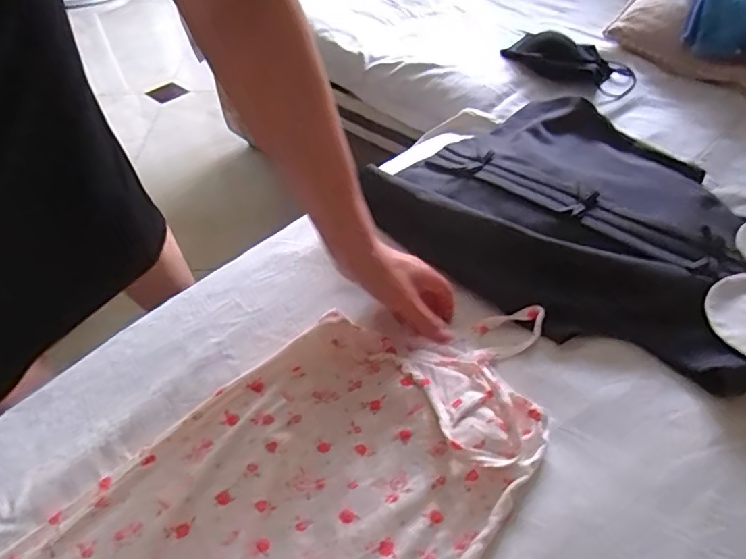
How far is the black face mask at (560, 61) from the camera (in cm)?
94.9
